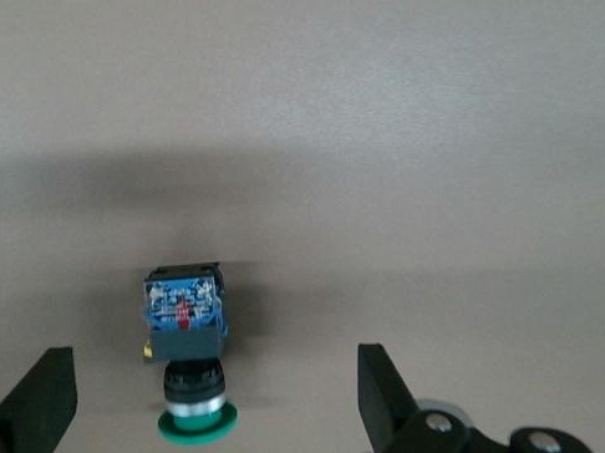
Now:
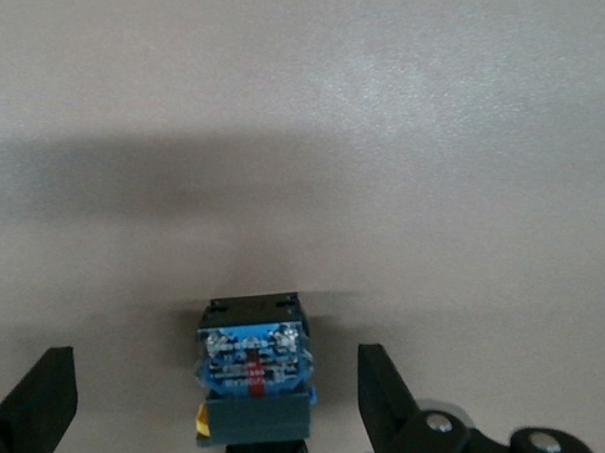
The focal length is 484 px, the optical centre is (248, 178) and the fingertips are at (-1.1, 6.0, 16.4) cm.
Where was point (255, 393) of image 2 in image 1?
[183, 326]
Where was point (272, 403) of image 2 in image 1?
[194, 333]
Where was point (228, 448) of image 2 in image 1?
[166, 365]
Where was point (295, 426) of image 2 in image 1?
[210, 348]
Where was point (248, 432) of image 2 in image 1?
[179, 353]
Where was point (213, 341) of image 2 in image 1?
[154, 291]
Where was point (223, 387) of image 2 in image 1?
[161, 322]
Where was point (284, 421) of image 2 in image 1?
[203, 345]
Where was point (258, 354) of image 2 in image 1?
[184, 299]
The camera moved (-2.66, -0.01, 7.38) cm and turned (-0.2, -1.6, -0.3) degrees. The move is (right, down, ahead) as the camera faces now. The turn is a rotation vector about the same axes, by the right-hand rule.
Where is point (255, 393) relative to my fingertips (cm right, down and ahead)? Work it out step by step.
Same point in image 1: (183, 326)
Lens distortion: small
With the camera's turn undone = (183, 326) rotated by (0.2, 1.6, 0.3) degrees = (196, 323)
Shift in y = 323 − 393 = -70 px
Pixels from centre = 323 − 178 = 145 px
Depth = (focal length × move down − pixels from centre × move ahead) ÷ shift = (484 × (-0.01) − 145 × 7.38) ÷ (-70) = (-4.84 − 1070.1) ÷ (-70) = -1074.94 ÷ (-70) = 15.4 cm
Right of the camera = (x − centre x) × depth ÷ focal length = (255 − 248) × 15.4 ÷ 484 = 0.2 cm
Down from the camera = (y − centre y) × depth ÷ focal length = (393 − 178) × 15.4 ÷ 484 = 6.8 cm
From the fingertips = (right, down, depth) − fingertips = (0.2, 6.8, 15.4) − (-1.1, 6.0, 16.4) = (1.3, 0.8, -1.0) cm
Between the fingers? yes
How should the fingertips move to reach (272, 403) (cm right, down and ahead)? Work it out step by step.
Same point in image 1: (194, 333)
Lens distortion: small
With the camera's turn undone = (194, 333) rotated by (0.2, 1.6, 0.3) degrees = (207, 330)
Shift in y = 330 − 403 = -73 px
Pixels from centre = 330 − 178 = 152 px
Depth = (focal length × move down − pixels from centre × move ahead) ÷ shift = (484 × (-0.01) − 152 × 7.38) ÷ (-73) = (-4.84 − 1121.76) ÷ (-73) = -1126.6 ÷ (-73) = 15.4 cm
Right of the camera = (x − centre x) × depth ÷ focal length = (272 − 248) × 15.4 ÷ 484 = 0.8 cm
Down from the camera = (y − centre y) × depth ÷ focal length = (403 − 178) × 15.4 ÷ 484 = 7.2 cm
From the fingertips = (right, down, depth) − fingertips = (0.8, 7.2, 15.4) − (-1.1, 6.0, 16.4) = (1.9, 1.2, -1.0) cm
Between the fingers? maybe
